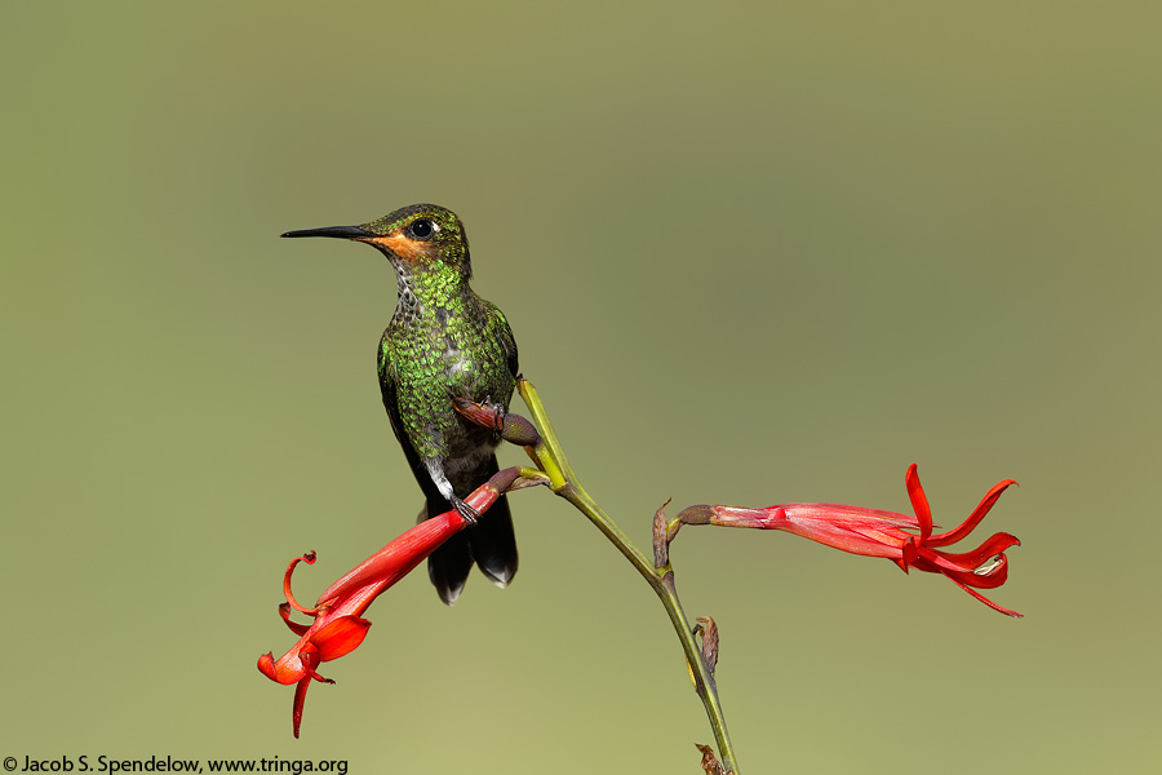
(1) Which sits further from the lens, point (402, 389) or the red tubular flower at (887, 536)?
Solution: Point (402, 389).
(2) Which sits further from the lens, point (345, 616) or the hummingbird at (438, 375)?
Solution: The hummingbird at (438, 375).
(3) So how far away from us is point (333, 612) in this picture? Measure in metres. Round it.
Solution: Roughly 0.37 m.
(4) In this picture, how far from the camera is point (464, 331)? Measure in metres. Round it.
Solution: Roughly 0.42 m.
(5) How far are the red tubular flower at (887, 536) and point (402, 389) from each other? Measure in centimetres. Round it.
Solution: Roughly 14 cm.
